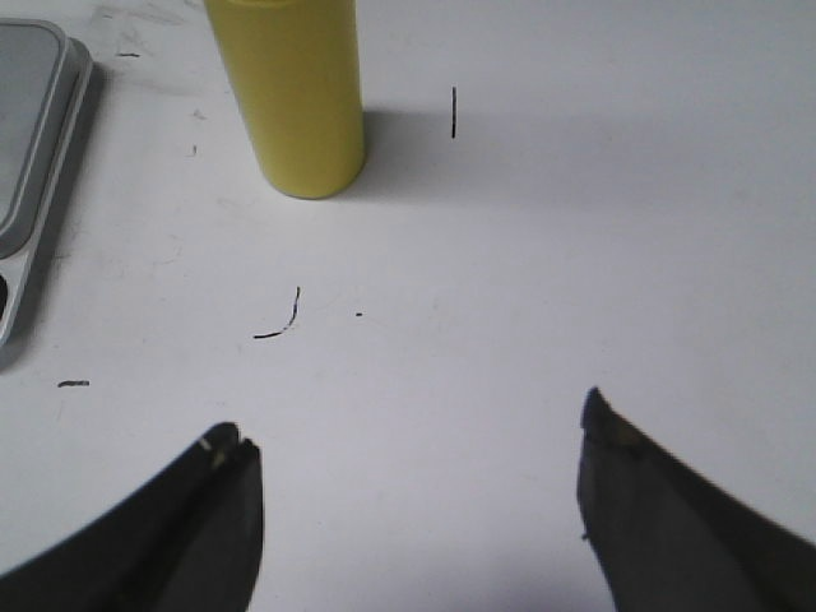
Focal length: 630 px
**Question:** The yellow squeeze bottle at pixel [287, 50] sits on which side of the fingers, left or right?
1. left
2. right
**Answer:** 1.

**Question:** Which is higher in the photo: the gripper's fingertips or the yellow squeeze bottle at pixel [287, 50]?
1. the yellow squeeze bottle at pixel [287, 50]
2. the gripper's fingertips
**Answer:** 1.

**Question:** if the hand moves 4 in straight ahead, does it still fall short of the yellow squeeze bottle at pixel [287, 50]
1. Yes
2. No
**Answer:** 1.

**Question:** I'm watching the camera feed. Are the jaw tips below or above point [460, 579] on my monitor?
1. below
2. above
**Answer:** 2.

